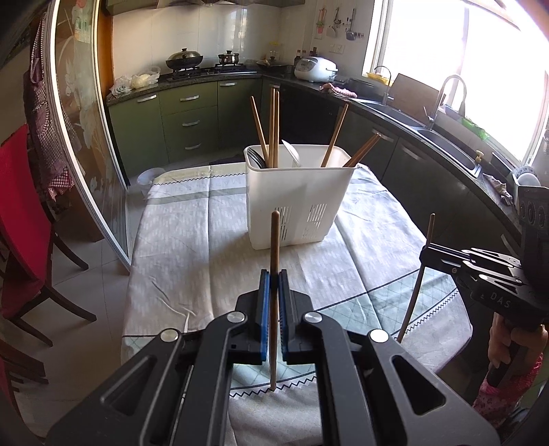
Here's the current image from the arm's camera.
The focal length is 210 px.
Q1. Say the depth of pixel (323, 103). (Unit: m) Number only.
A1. 1.100

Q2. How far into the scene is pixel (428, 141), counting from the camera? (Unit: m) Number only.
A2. 0.720

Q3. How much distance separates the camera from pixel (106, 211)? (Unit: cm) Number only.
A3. 85.0

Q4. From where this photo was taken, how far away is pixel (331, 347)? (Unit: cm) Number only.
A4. 6.2

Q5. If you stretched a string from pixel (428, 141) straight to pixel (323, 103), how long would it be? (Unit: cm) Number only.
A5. 66.0

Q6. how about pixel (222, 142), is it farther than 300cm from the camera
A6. No

